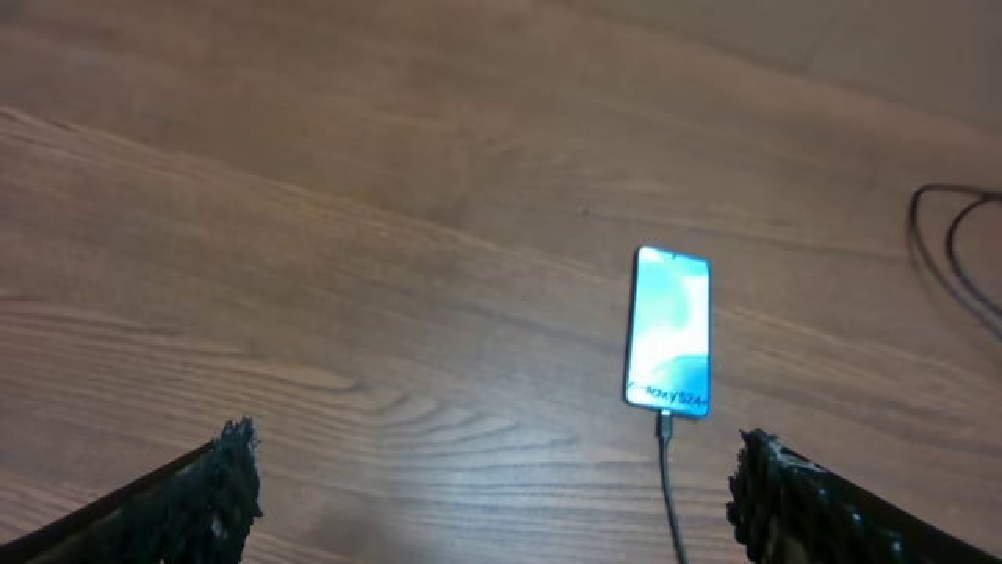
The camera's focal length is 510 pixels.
**Question:** Please work out how wide the phone is. Give it in inches.
**Answer:** 3.0 inches.

**Question:** Report the depth value at the phone. Give it in inches.
**Answer:** 17.5 inches.

